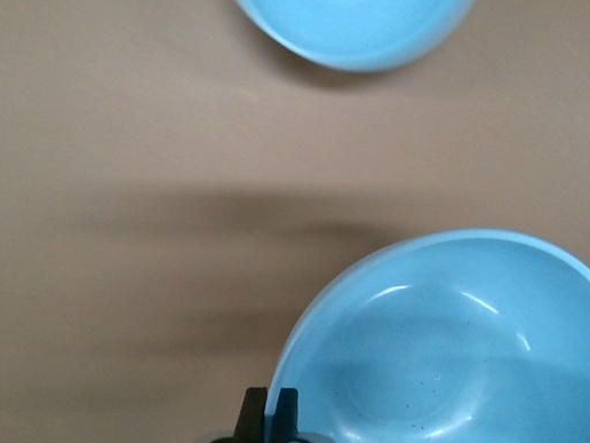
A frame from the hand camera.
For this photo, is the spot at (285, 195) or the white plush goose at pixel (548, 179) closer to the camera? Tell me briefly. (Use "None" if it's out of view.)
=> None
